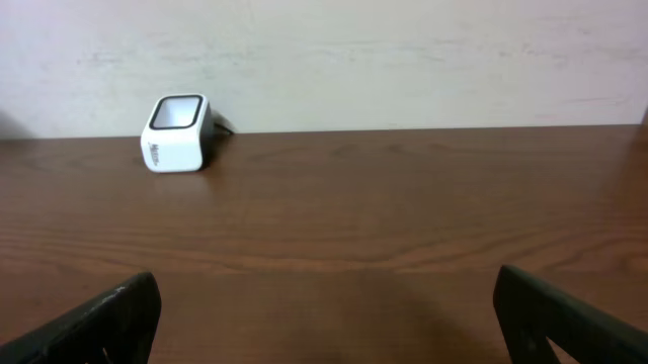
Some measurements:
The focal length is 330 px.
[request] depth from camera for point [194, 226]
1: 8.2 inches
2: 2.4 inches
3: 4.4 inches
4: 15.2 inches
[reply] 4
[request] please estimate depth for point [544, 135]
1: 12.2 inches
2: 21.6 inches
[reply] 2
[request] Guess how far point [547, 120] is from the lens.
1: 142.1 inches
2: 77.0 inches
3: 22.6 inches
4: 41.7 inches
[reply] 3
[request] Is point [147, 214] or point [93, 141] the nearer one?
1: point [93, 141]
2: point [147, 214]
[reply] 2
